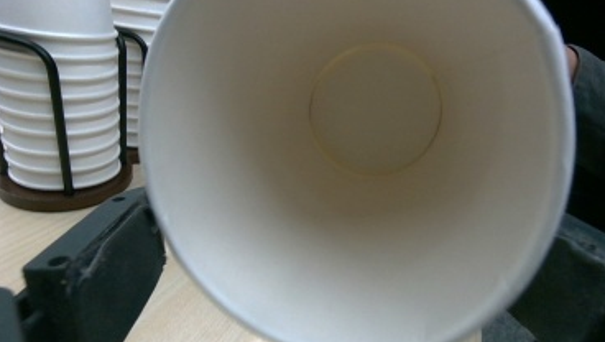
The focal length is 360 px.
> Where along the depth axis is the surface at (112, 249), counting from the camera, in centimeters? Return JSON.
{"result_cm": 6.8}
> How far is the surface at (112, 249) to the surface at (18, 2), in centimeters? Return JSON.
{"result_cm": 24.3}
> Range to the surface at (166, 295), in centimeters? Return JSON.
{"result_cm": 22.5}
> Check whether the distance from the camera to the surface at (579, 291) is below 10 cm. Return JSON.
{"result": true}
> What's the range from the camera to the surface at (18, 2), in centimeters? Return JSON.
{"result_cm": 22.0}
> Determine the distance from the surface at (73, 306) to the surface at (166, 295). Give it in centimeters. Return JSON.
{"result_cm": 18.3}
